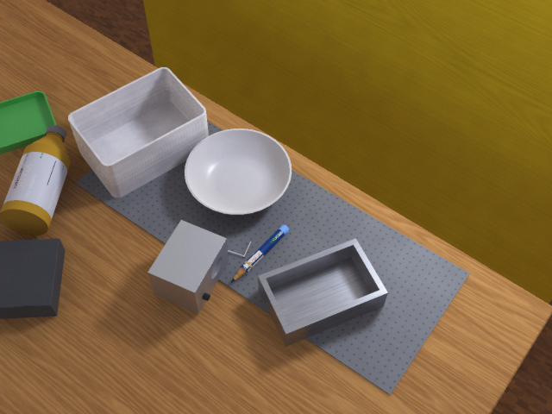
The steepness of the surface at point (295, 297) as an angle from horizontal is 0 degrees.
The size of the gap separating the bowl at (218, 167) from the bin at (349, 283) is 4 inches.
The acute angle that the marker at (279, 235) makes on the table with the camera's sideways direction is 49 degrees.
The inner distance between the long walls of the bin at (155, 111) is 5 inches.
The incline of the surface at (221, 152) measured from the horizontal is 41 degrees.
